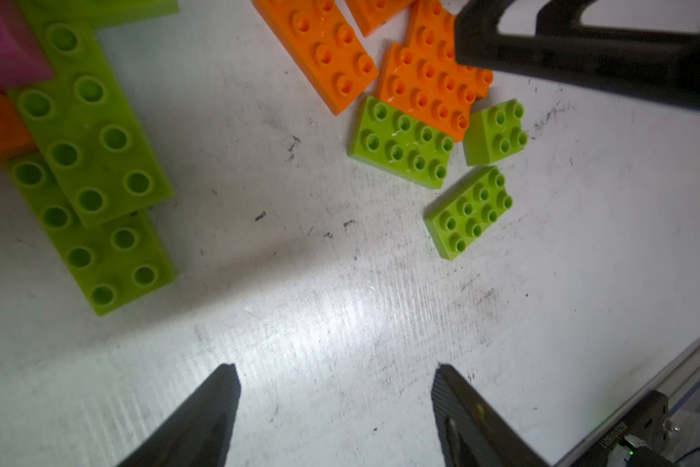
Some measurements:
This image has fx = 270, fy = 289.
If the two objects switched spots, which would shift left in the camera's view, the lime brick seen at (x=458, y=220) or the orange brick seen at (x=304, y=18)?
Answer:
the lime brick
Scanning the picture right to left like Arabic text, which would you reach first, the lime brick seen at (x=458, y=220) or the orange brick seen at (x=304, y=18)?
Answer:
the lime brick
